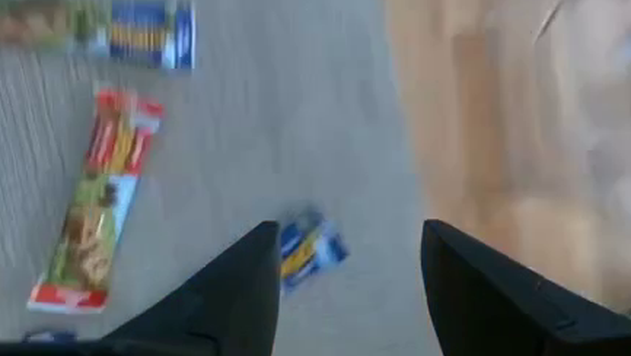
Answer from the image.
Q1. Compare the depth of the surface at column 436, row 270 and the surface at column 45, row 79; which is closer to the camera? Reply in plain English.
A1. Of the surface at column 436, row 270 and the surface at column 45, row 79, the camera is closer to the surface at column 436, row 270.

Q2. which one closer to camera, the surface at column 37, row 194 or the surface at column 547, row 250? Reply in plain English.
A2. In the comparison between the surface at column 37, row 194 and the surface at column 547, row 250, the closer to the camera is the surface at column 37, row 194.

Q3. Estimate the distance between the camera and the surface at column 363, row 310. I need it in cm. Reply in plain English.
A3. Judging by eye, the surface at column 363, row 310 is 32.7 centimeters from the camera.

